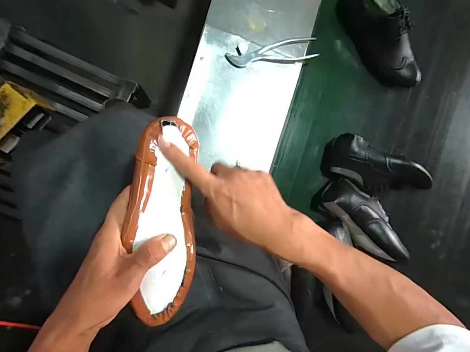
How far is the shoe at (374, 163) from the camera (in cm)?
63.4
